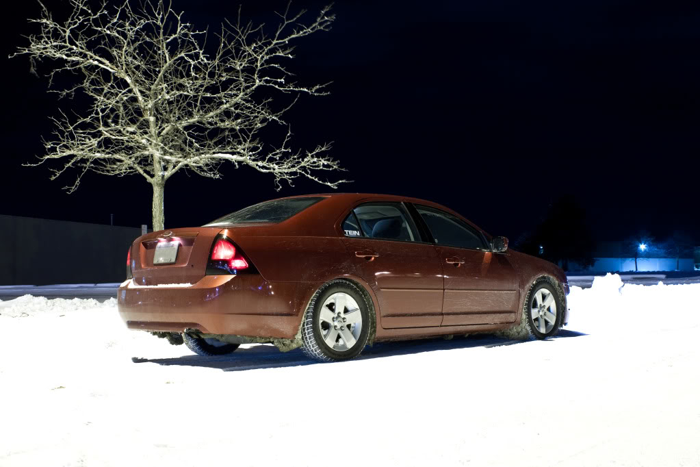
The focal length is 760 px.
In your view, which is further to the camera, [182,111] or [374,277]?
[182,111]

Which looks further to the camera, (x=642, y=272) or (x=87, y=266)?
(x=642, y=272)

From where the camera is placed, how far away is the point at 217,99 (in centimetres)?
1505

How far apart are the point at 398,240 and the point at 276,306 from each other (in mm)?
1671

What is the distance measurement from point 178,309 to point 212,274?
0.46 meters

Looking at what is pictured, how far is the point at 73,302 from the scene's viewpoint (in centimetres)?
1382

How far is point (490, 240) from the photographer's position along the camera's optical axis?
8.71 metres

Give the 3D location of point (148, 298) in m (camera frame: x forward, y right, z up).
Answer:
(6.92, -1.84, -0.60)

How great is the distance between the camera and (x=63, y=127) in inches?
582

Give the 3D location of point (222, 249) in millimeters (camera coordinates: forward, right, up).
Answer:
(6457, -1084, -137)

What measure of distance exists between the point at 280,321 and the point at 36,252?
25.0 meters

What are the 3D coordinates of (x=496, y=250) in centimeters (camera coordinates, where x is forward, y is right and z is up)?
(854, 165, -19)

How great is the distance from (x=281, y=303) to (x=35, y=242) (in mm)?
24904

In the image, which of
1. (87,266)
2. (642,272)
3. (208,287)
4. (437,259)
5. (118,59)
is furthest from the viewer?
(642,272)

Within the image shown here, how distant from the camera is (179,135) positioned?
15.4 meters

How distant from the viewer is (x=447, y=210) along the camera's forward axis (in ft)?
27.7

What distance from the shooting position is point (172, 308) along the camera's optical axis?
6664mm

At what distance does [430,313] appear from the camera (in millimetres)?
7637

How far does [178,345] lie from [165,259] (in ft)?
7.15

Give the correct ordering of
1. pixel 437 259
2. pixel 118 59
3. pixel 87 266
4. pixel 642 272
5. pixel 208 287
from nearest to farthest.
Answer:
pixel 208 287 → pixel 437 259 → pixel 118 59 → pixel 87 266 → pixel 642 272

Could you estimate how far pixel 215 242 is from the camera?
649 cm

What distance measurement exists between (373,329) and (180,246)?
1941 mm

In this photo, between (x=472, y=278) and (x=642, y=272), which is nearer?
(x=472, y=278)
